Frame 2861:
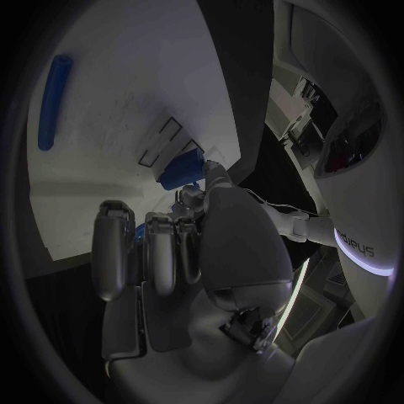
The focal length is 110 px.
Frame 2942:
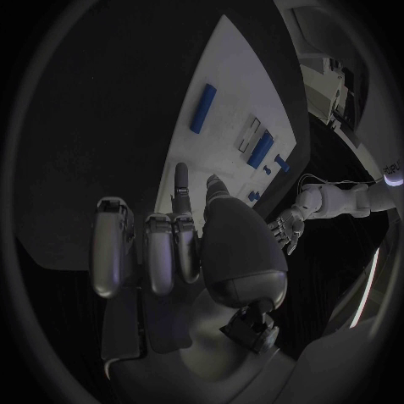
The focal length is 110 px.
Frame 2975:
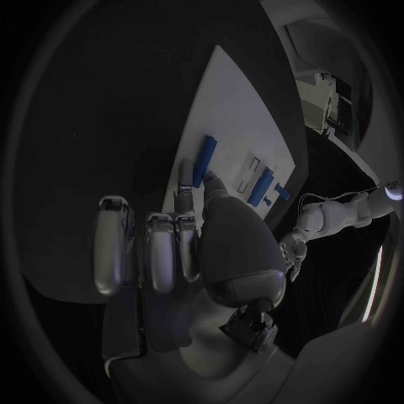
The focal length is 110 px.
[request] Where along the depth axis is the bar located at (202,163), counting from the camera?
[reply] 12.4 cm
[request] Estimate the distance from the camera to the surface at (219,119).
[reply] 11.8 cm
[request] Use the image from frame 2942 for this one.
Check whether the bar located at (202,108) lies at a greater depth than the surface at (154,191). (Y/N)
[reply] N
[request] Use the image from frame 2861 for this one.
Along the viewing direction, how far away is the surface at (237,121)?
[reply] 17.6 cm
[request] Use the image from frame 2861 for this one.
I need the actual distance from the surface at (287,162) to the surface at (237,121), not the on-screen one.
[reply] 131.4 cm
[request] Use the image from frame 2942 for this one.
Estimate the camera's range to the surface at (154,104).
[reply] 10.5 cm
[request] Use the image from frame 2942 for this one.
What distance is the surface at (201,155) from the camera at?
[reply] 17.6 cm
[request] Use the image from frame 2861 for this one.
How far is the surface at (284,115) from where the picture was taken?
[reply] 92.3 cm
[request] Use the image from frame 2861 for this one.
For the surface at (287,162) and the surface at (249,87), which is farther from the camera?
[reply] the surface at (287,162)
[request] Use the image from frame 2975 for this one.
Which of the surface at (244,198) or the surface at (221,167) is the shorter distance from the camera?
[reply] the surface at (221,167)
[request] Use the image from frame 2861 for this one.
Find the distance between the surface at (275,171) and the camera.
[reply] 108.4 cm
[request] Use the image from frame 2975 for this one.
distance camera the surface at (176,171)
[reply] 12.9 cm
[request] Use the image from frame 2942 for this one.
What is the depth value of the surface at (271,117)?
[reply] 18.6 cm
